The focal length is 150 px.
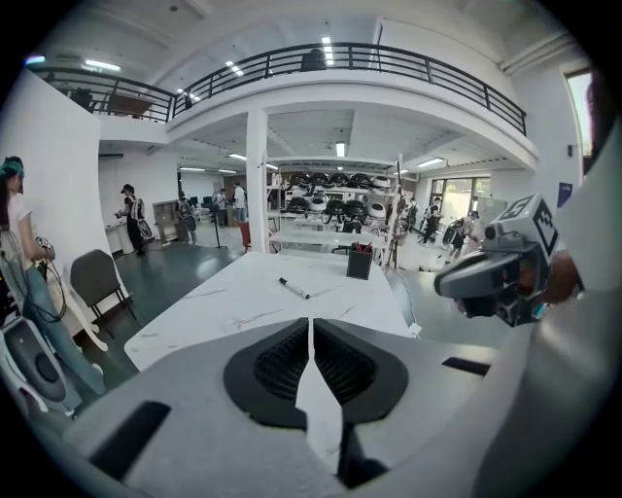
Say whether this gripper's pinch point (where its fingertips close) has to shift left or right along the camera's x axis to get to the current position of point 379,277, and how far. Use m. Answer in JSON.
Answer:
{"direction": "right", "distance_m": 0.283}

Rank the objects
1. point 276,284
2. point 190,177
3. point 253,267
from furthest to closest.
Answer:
point 190,177, point 253,267, point 276,284

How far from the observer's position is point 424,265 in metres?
2.738

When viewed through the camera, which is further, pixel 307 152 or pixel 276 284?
pixel 307 152

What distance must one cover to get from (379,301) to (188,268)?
9.058ft

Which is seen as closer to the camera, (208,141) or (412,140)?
(412,140)

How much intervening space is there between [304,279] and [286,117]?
3.393 meters

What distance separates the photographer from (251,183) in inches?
81.53

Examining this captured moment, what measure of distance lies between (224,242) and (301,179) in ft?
9.363

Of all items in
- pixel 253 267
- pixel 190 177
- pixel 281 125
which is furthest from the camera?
pixel 190 177

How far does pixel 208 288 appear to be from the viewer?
47.0 cm

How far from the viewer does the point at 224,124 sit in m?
1.957

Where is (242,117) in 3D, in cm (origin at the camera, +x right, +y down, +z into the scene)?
(-112.6, -213.9, 182.9)

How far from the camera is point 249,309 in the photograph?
0.397m

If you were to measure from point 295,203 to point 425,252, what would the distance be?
3.628 metres

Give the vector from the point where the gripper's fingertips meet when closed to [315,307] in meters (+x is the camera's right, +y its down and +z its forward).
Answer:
(0.006, 0.131, 0.312)

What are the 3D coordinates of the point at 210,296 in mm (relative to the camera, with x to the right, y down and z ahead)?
(-343, 170, 433)

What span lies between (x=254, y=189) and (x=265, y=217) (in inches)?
19.62

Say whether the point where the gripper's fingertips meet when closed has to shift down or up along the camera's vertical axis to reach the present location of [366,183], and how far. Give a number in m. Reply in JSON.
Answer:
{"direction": "up", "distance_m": 0.970}

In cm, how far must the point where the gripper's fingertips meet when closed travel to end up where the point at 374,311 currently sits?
37.4

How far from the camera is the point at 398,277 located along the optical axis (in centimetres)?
202.6

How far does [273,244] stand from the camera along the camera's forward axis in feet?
11.292

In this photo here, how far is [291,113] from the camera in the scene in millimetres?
2285

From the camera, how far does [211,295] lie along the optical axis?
1.435ft

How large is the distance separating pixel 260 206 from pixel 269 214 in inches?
7.72

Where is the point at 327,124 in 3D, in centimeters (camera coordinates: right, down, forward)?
(35.8, -269.4, 267.1)

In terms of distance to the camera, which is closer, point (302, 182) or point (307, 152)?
point (302, 182)
